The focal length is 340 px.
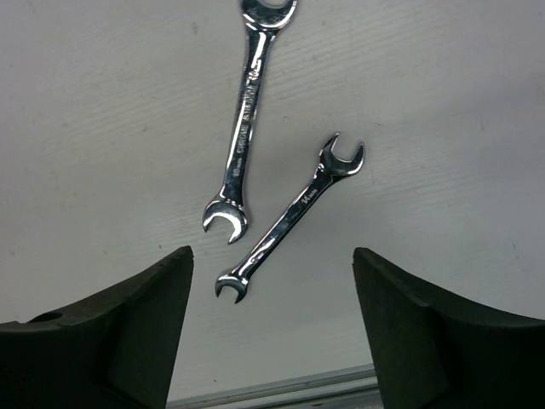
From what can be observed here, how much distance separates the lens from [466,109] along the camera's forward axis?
0.206m

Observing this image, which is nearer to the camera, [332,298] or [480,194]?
[480,194]

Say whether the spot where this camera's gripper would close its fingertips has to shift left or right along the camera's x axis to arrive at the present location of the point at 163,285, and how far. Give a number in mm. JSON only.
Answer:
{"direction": "left", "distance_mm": 36}

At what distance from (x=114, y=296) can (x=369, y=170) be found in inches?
6.80

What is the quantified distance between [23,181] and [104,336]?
0.225 m

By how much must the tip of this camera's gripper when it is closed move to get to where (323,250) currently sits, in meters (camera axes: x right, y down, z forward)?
(0.035, 0.008, 0.089)

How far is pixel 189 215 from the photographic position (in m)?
0.237

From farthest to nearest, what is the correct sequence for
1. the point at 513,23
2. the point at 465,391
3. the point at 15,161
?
the point at 15,161, the point at 513,23, the point at 465,391

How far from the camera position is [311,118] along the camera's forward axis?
0.214 m

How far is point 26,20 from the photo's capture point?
21.2 cm

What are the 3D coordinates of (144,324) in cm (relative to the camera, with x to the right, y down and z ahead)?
(-3.8, 3.4, 9.6)

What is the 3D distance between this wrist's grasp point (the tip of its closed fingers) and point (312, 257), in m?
0.096

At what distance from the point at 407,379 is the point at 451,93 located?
0.586 feet

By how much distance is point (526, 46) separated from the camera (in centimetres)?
19.5

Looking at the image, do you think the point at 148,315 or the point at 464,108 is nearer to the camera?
the point at 148,315

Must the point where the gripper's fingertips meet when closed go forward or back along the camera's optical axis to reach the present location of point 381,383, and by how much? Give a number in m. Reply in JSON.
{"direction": "back", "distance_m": 0.035}

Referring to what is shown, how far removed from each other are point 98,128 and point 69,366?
7.94 inches

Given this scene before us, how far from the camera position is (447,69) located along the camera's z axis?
20.1 cm

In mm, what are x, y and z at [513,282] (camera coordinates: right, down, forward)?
(169, 54, 236)

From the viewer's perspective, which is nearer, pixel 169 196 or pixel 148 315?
pixel 148 315

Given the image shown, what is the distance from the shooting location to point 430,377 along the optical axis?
0.077m

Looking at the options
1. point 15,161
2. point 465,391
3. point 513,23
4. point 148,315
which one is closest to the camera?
point 465,391

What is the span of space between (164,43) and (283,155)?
103 mm

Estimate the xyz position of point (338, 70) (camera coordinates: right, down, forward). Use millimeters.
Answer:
(38, -84, 206)

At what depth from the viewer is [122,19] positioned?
0.207m

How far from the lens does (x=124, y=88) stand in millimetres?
218

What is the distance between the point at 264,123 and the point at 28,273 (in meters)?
0.218
